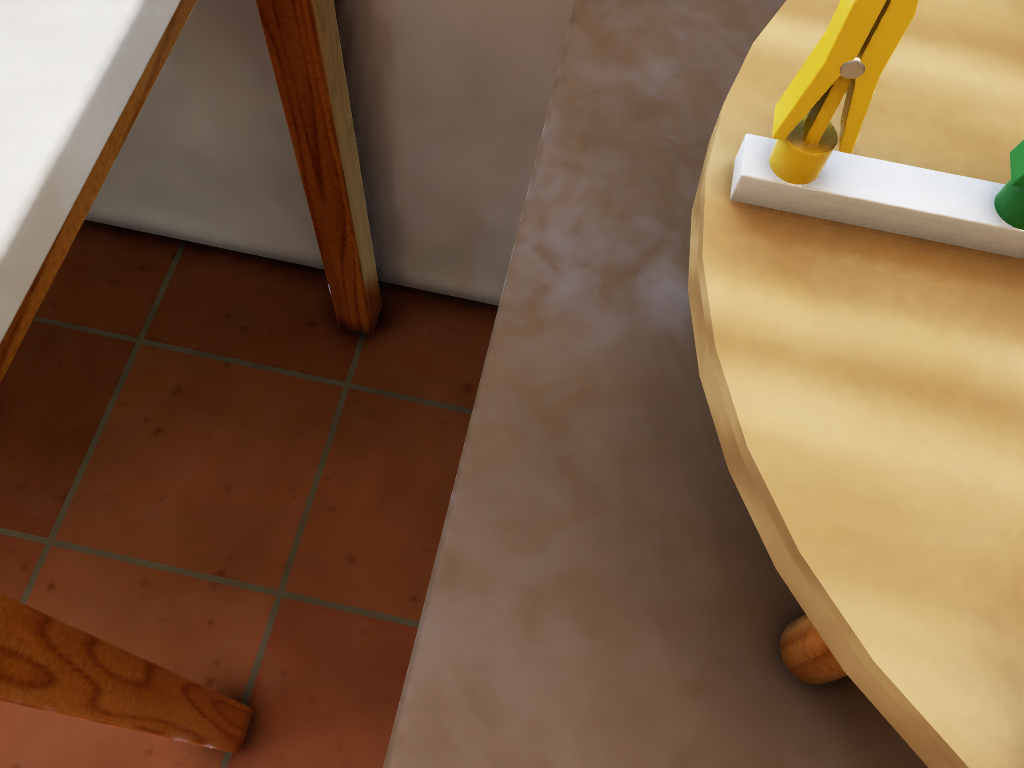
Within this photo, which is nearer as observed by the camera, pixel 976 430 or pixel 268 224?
pixel 976 430

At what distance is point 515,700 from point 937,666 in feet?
0.500

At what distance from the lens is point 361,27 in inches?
33.27

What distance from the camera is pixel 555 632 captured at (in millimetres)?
326

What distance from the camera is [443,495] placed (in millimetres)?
1137

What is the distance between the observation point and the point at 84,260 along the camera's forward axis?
1.258 m

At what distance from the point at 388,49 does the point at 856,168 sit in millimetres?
698

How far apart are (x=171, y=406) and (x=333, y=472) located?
0.237 meters

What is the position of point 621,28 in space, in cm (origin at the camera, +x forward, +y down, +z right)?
(45.9, -18.4, 5.7)

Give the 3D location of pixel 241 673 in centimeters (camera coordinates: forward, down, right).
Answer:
(103.2, 33.7, -31.5)

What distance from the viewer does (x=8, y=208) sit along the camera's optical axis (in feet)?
1.209

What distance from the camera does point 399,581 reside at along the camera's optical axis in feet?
3.565

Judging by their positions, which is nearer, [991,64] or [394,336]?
[991,64]

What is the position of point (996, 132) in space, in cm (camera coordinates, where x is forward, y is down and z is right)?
(28.1, -8.0, 15.4)

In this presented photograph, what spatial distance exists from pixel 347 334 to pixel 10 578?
1.670ft

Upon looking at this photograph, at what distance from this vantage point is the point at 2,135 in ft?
1.261

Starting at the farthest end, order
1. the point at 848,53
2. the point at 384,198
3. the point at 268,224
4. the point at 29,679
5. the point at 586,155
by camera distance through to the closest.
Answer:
the point at 268,224 → the point at 384,198 → the point at 29,679 → the point at 586,155 → the point at 848,53

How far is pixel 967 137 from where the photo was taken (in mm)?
279

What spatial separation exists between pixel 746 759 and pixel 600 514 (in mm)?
100

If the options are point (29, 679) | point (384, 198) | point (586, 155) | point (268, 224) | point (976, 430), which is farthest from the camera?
point (268, 224)

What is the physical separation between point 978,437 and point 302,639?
943 mm

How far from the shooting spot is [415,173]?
1.027m

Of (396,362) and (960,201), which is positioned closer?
(960,201)
